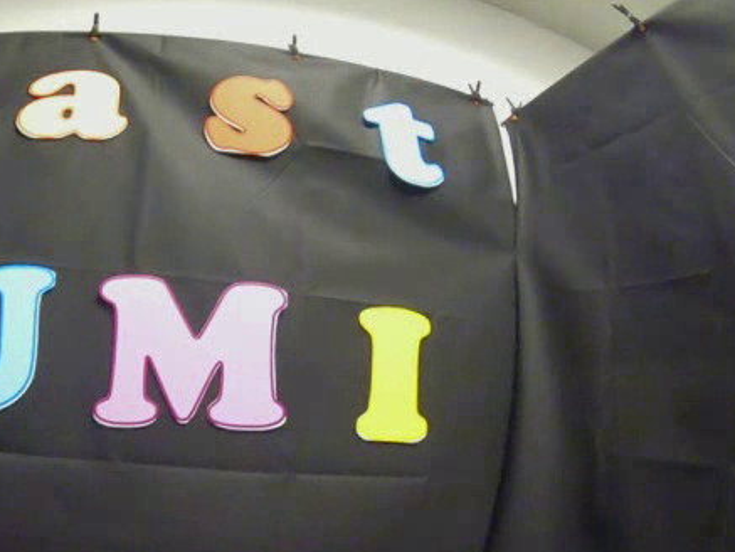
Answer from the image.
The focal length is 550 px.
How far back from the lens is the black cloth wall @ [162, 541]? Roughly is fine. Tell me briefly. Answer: Somewhere near 76 cm.
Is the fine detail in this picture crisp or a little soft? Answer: A little soft
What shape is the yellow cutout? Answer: A capital letter I
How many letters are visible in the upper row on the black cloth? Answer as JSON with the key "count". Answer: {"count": 3}
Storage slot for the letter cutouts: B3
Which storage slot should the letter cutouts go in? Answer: The letter cutouts should go in slot B3.
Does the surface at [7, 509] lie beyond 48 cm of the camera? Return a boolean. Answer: True
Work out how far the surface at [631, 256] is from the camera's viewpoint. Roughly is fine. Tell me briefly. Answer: Roughly 107 cm.
